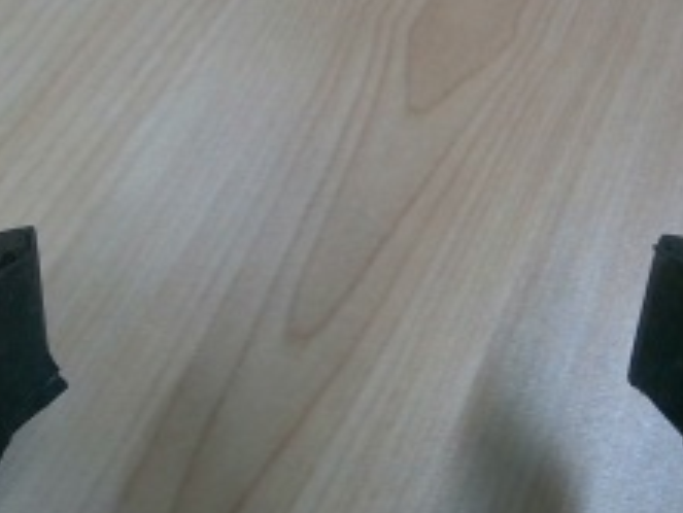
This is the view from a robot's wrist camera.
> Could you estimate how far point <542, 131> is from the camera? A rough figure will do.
148 millimeters.
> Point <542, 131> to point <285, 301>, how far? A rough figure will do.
67 millimeters.
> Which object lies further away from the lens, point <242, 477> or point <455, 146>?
Point <455, 146>.
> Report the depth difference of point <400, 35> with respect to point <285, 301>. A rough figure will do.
32 millimeters.
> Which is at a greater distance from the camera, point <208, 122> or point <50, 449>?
Point <208, 122>.
